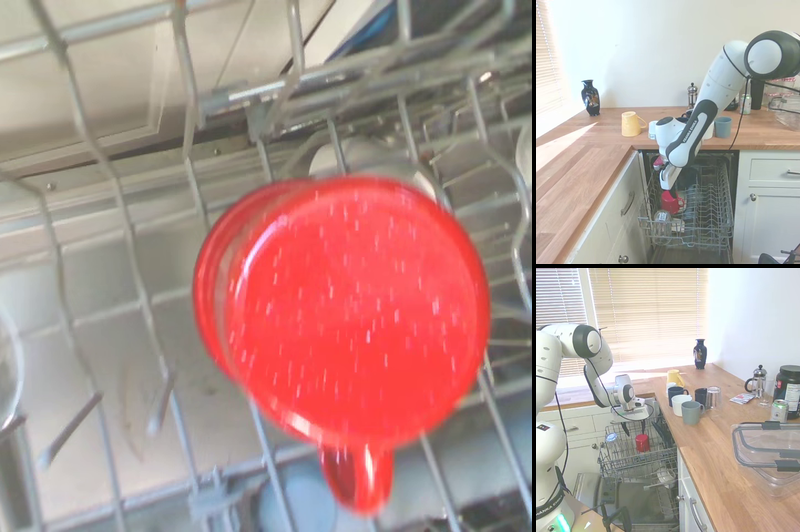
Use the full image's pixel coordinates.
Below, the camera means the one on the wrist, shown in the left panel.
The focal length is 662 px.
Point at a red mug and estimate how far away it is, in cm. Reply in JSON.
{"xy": [355, 316], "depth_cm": 19.2}
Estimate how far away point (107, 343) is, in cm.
57.5
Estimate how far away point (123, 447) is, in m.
0.573
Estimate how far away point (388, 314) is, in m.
0.193
